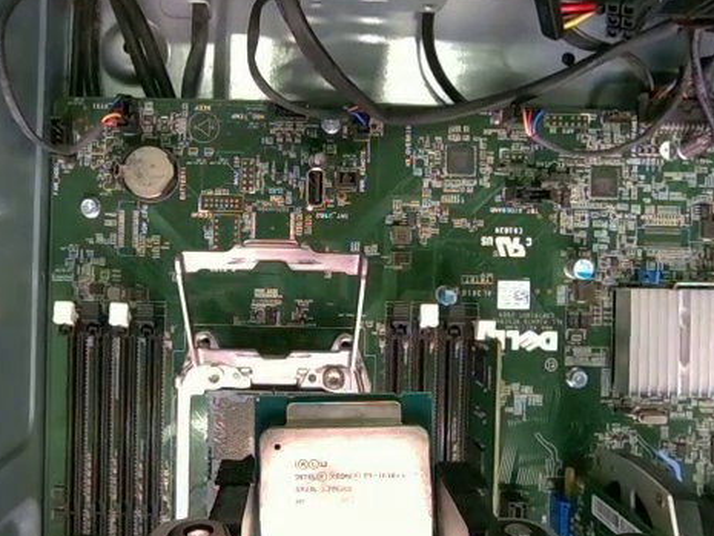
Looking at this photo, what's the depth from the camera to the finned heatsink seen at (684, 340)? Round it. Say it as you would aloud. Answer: Twenty-four centimetres
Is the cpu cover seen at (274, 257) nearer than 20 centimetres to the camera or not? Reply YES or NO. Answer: NO
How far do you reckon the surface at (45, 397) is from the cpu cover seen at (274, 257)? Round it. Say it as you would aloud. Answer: Eleven centimetres
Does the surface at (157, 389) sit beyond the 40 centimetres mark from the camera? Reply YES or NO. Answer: NO
